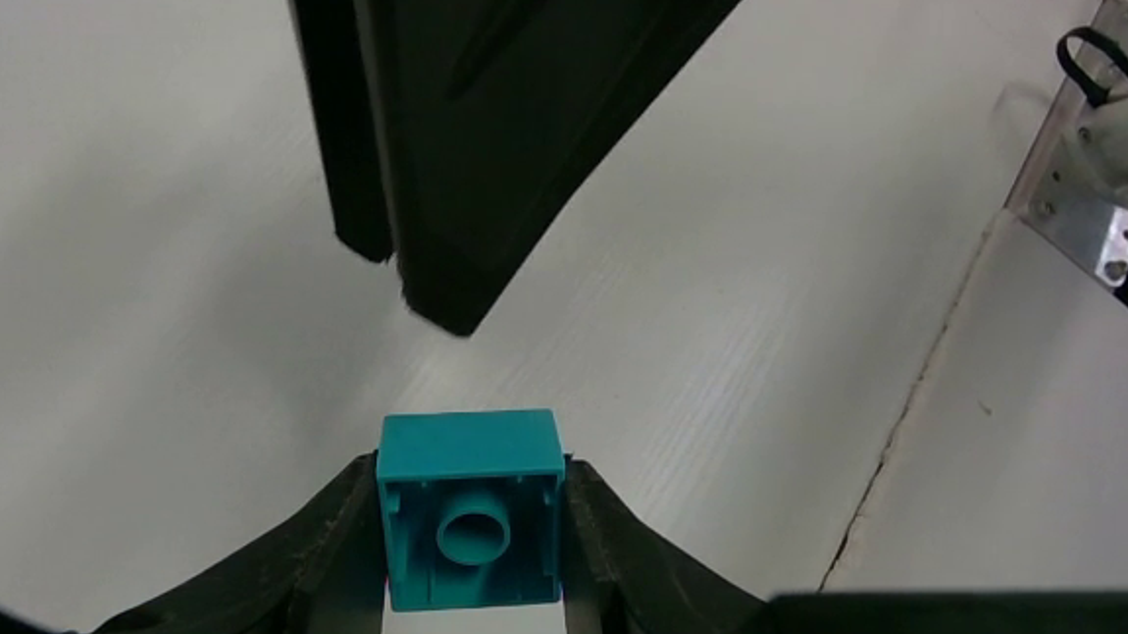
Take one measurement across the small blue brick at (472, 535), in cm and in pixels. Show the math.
Physical size ≈ 3.5 cm
Edges: (468, 412), (475, 604)
Apparent size = sqrt((475 - 468)^2 + (604 - 412)^2) = 192 px
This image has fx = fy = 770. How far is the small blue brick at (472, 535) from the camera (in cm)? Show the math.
Distance = focal length * physical size / apparent size = 770 * 3.5 / 192 = 14.0 cm
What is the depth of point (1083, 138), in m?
0.471
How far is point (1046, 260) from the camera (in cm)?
46.0
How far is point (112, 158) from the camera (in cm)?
33.5
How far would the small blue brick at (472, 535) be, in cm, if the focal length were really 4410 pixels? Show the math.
Distance = focal length * physical size / apparent size = 4410 * 3.5 / 192 = 80.4 cm
